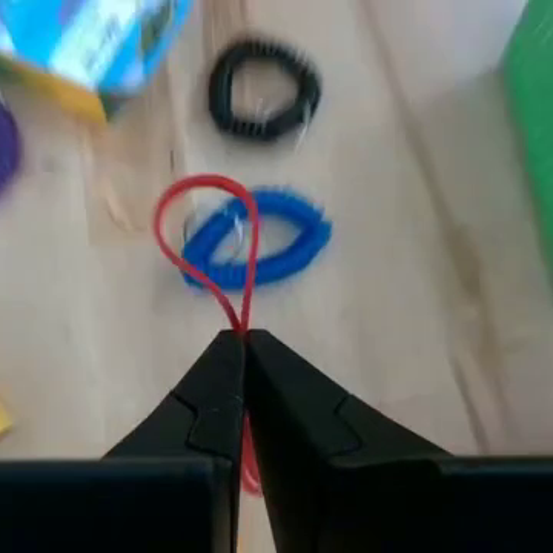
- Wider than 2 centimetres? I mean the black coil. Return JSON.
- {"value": true}
